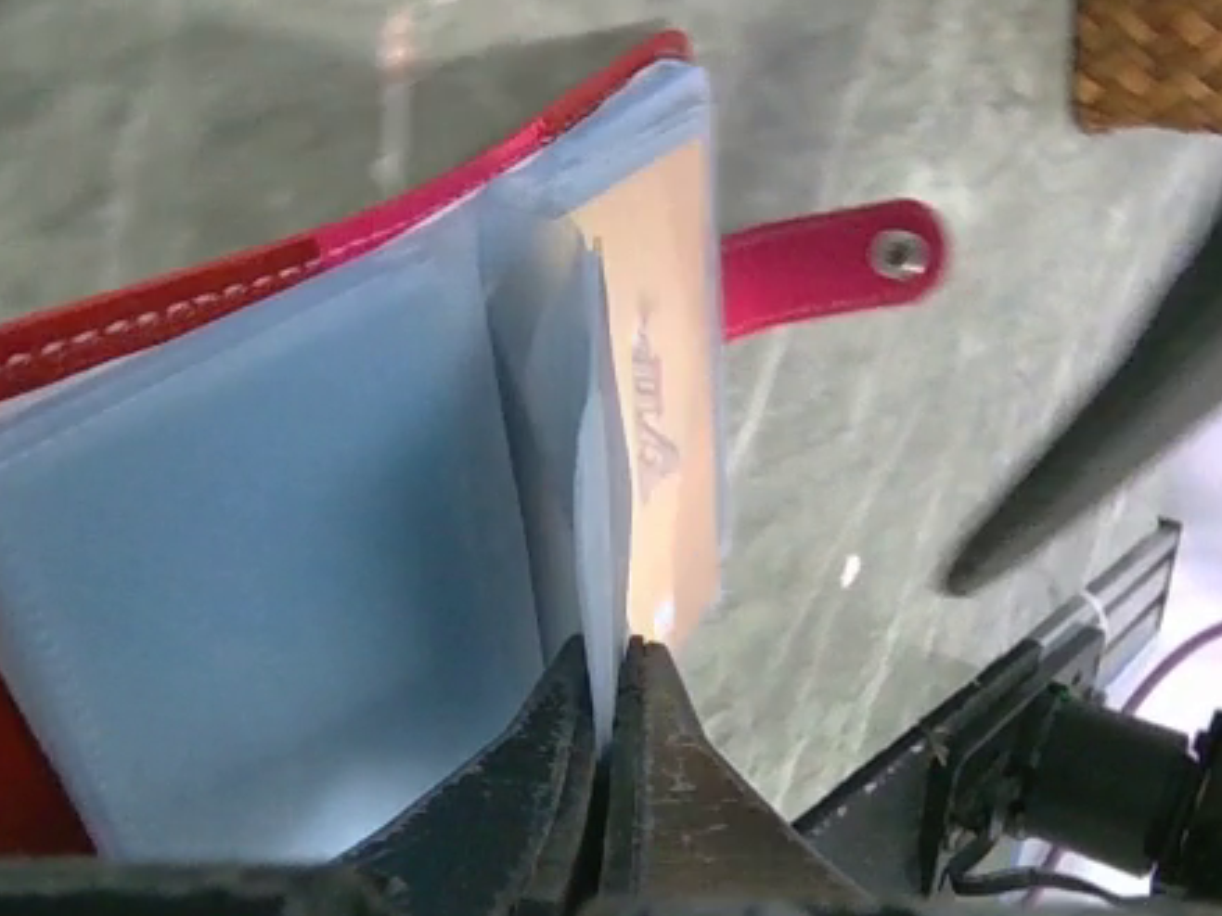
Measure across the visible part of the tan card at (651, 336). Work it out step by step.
True size ≈ 8.3 cm
Edges: (639, 172), (674, 641)
Apparent size = √((674 - 639)² + (641 - 172)²) = 470 px
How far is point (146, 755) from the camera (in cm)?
13.6
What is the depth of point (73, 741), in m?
0.129
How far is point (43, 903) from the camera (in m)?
0.034
